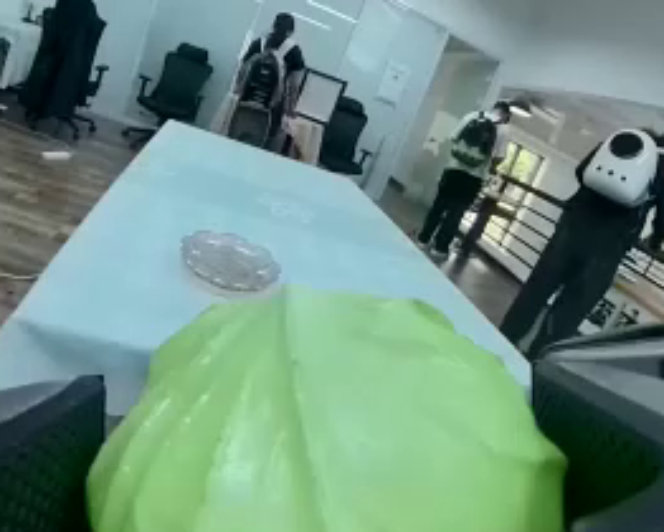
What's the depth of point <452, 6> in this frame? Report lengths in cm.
388.7cm.
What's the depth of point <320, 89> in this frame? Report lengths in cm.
326.0cm.
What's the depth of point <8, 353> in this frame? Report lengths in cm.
34.7cm.
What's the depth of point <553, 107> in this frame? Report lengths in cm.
418.7cm.
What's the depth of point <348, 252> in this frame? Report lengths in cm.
85.6cm.
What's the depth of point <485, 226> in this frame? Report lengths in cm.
444.4cm.
